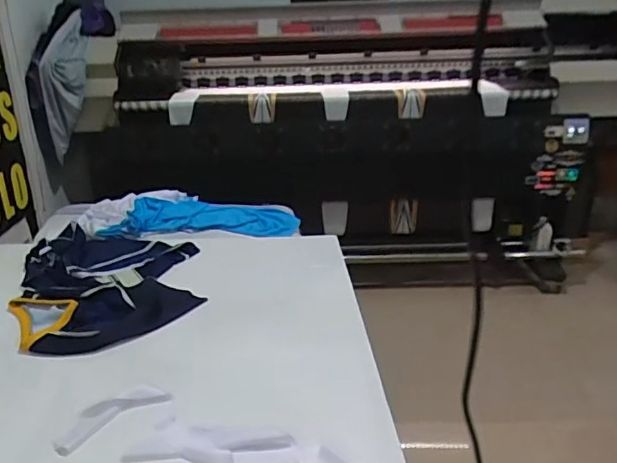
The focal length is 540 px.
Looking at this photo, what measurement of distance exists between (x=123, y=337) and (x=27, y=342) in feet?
0.580

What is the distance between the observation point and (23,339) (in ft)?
3.298

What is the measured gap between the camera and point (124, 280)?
122.7 centimetres

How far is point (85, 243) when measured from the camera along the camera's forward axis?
1414mm

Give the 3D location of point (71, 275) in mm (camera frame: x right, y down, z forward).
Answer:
(-567, 105, 1257)

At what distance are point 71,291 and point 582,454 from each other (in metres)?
1.894

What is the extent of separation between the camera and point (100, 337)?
3.390 feet

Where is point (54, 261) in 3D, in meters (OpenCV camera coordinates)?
(-0.644, 0.076, 1.329)

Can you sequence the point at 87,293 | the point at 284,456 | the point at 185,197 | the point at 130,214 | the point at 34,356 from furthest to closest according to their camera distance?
the point at 185,197 > the point at 130,214 > the point at 87,293 > the point at 34,356 > the point at 284,456

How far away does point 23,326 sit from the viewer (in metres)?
1.066

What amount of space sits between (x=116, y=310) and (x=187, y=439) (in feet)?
1.432

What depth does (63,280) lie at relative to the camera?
1.215 metres

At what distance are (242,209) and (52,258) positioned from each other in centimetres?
64.2

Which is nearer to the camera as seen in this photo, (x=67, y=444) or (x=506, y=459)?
(x=67, y=444)

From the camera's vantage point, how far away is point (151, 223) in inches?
64.29

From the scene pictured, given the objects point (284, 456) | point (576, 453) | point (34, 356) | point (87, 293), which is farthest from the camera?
point (576, 453)

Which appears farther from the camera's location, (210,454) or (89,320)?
(89,320)

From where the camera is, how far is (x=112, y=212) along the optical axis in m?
1.654

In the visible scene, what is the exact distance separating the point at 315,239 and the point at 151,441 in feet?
2.658

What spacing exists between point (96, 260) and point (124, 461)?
2.314ft

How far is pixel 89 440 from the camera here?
0.765 metres

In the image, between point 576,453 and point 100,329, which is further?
point 576,453

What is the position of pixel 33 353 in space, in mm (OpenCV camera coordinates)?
(-515, 229, 977)
